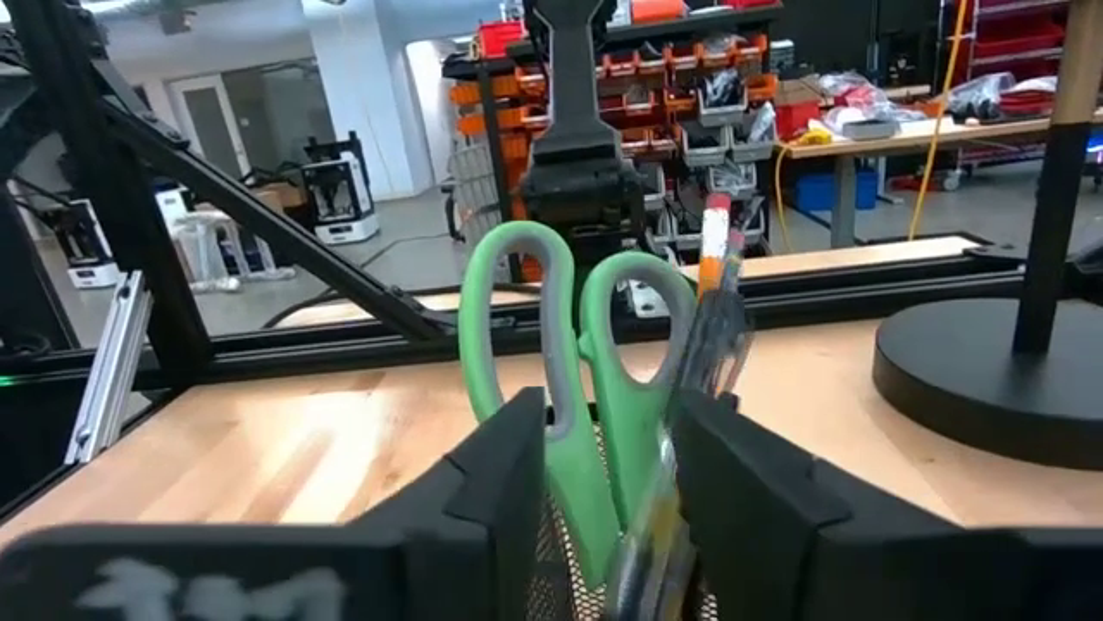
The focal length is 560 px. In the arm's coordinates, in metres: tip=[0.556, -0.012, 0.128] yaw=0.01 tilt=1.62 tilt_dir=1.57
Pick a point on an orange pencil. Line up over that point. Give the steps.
Orange pencil: at (710, 275)
Going straight down, the gripper lands at: (627, 568)
Gap right in the image ≈ 0.035 m
Gap up in the image ≈ 0.053 m
Image right, in the arm's axes = (cos(yaw), sin(yaw)) = (cos(0.01), sin(0.01)) = (1.000, 0.010)
Image up, in the arm's axes = (-sin(yaw), cos(yaw)) = (-0.010, 1.000)
Move = gap right × image right + gap up × image up = 0.035 × (1.000, 0.010) + 0.053 × (-0.010, 1.000) = (0.034, 0.053) m
New position = tip + move = (0.556, -0.012) + (0.034, 0.053) = (0.590, 0.041) m
Distance to move = √(0.034² + 0.053²) = 0.063 m
Already lined up (within 0.02 m)? 0.063 ≥ 0.02, so no
